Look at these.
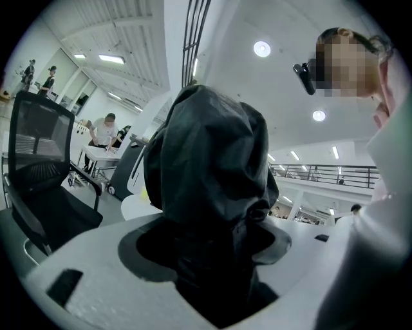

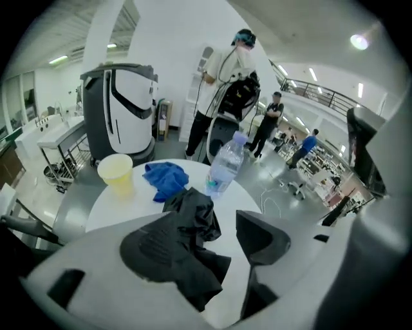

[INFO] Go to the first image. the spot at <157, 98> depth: 1.81 meters
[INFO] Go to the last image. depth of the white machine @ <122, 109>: 0.61 meters
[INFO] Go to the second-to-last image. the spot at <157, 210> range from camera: 0.63 meters
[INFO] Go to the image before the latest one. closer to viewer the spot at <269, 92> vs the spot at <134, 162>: The spot at <134, 162>
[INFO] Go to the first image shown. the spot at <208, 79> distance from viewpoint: 4.11 meters
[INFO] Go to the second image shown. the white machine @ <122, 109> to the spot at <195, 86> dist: 1.52 meters
